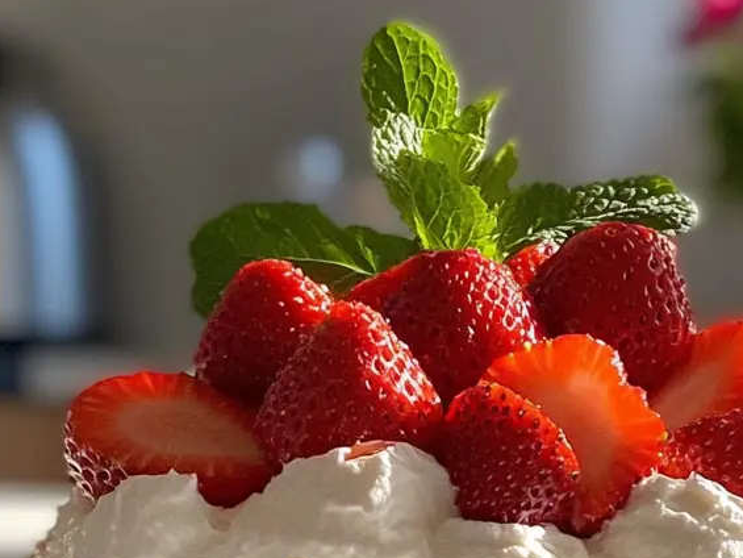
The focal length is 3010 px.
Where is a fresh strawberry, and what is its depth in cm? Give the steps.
Position in the image: (163, 437)
Opposite edges: (66, 421), (272, 467)
Size in pixels = √((272 − 66)² + (467 − 421)²) = 211 px
True size ≈ 4.0 cm
Distance = focal length × true size ÷ size in pixels = 3010 × 4.0 ÷ 211 = 57.1 cm
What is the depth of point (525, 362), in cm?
55.6
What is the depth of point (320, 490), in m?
0.538
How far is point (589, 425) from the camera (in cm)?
55.3
